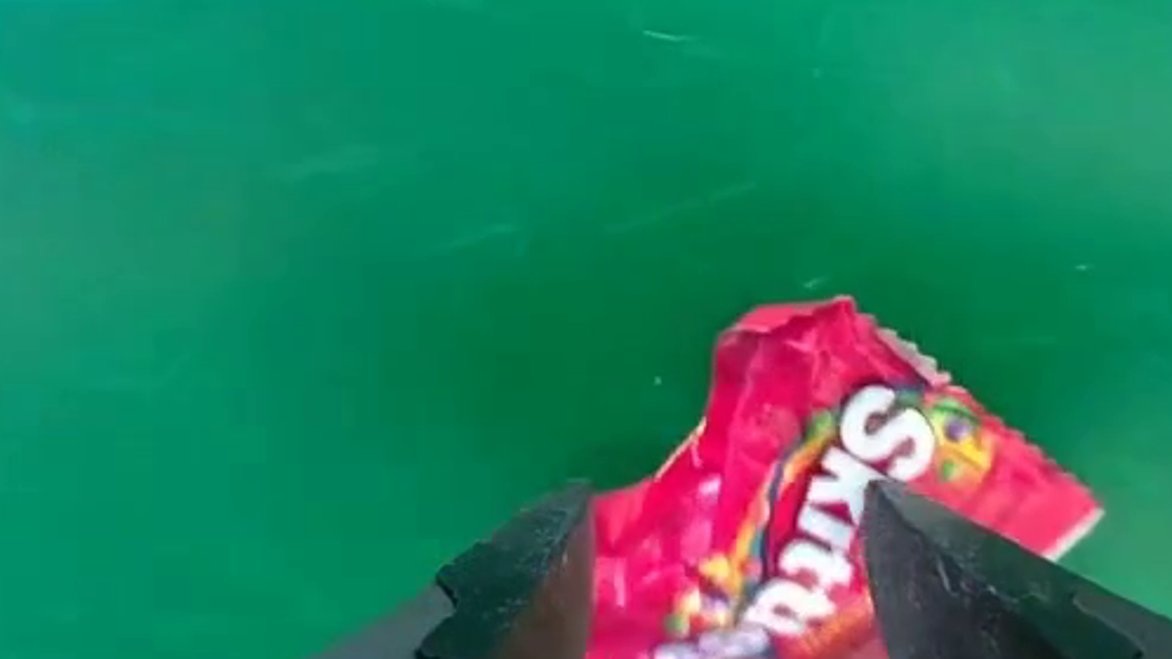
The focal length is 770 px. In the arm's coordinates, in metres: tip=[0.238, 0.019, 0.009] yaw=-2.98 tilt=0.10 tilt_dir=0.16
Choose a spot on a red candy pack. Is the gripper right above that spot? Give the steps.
Red candy pack: at (735, 634)
Where the gripper would land: (748, 519)
Error right in the image ≈ 0.000 m
Error up in the image ≈ -0.021 m
Image right, in the arm's axes = (cos(yaw), sin(yaw)) = (cos(-2.98), sin(-2.98)) = (-0.987, -0.161)
Image up, in the arm's axes = (-sin(yaw), cos(yaw)) = (0.161, -0.987)
Move = error right × image right + error up × image up = 0.000 × (-0.987, -0.161) + (-0.021) × (0.161, -0.987) = (-0.003, 0.021) m
Goal = tip + move = (0.238, 0.019) + (-0.003, 0.021) = (0.235, 0.040) m
Distance to move = √((-0.003)² + 0.021²) = 0.021 m
Lined up (within 0.02 m)? 0.021 ≥ 0.02, so no
